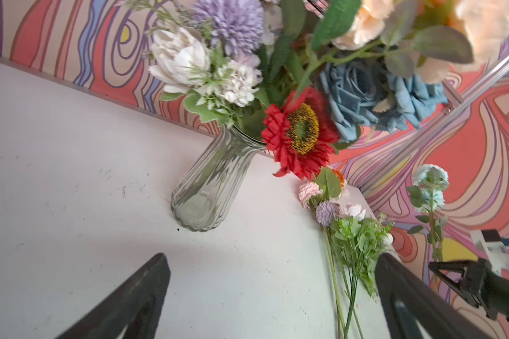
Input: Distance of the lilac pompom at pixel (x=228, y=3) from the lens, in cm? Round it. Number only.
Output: 18
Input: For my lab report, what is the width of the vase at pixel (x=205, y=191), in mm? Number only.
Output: 80
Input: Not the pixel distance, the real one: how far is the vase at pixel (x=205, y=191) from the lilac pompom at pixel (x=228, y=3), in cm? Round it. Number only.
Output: 24
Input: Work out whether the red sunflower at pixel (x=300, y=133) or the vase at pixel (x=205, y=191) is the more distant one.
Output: vase
